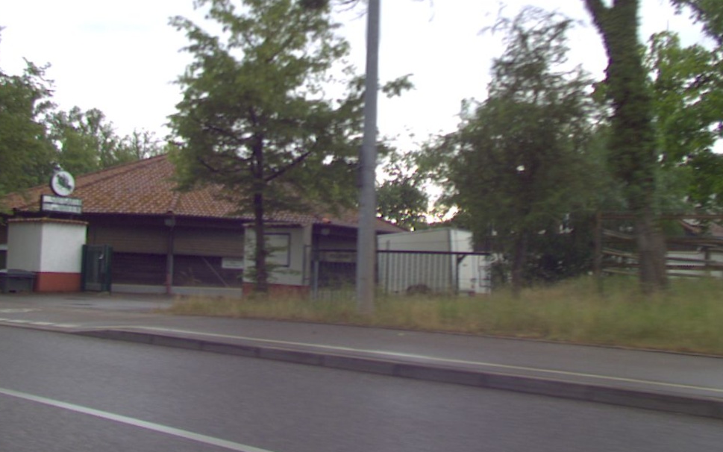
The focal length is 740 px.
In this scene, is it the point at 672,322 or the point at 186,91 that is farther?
the point at 186,91

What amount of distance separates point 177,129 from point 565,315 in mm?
9961

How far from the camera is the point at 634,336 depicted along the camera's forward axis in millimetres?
9805

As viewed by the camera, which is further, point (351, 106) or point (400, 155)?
point (400, 155)

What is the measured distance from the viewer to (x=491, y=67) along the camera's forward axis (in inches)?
682

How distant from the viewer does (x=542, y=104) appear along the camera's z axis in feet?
47.6

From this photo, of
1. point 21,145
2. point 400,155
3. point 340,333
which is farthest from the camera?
point 21,145

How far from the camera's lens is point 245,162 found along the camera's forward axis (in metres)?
15.4

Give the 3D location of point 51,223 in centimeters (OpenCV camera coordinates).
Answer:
(-965, -8, 2239)

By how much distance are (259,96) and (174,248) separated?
41.8 ft

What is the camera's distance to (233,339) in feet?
31.3

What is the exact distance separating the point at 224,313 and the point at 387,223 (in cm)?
1863

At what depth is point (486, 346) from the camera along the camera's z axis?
9.22 metres

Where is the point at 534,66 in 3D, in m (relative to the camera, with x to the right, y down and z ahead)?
(3.59, -3.26, 15.93)

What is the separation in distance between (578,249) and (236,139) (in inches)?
506

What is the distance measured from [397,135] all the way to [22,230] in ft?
43.6

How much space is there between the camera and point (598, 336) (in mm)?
10003

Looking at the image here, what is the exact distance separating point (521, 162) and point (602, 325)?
4697 mm

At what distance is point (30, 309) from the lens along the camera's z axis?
15521 millimetres

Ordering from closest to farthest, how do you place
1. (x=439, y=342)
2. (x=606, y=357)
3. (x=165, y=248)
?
(x=606, y=357) → (x=439, y=342) → (x=165, y=248)

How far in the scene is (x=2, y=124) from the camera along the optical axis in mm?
22283

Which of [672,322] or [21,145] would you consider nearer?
[672,322]

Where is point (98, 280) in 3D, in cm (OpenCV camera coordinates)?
(-823, 165, 2264)
